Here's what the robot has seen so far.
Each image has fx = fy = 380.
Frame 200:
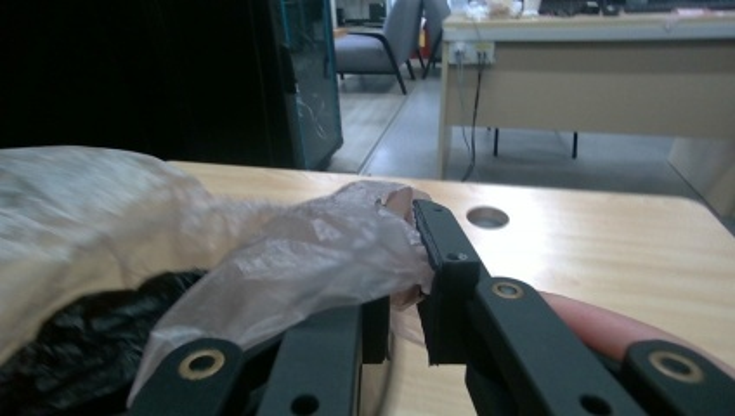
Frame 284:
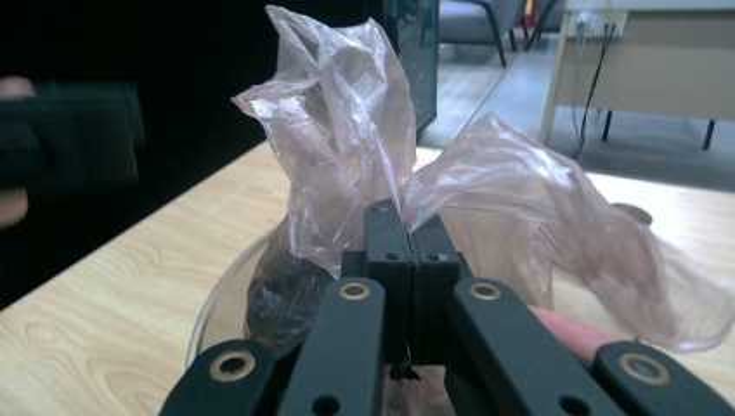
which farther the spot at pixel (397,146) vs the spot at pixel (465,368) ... the spot at pixel (397,146)
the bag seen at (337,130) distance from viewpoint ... 13.1 centimeters
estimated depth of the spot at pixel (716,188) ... 149.0 centimeters
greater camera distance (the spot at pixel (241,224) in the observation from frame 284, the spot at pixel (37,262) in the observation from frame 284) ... the spot at pixel (37,262) in the observation from frame 284
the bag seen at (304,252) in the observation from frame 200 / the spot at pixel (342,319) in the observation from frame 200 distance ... 1.9 centimeters
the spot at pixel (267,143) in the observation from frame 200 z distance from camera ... 145.6 centimeters
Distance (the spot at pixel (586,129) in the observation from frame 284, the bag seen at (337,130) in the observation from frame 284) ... 222.9 centimeters
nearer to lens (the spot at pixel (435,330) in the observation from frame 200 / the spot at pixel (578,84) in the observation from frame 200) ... the spot at pixel (435,330) in the observation from frame 200
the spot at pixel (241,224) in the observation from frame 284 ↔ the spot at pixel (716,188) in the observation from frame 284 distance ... 185.8 centimeters
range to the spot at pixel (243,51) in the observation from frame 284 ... 138.6 centimeters
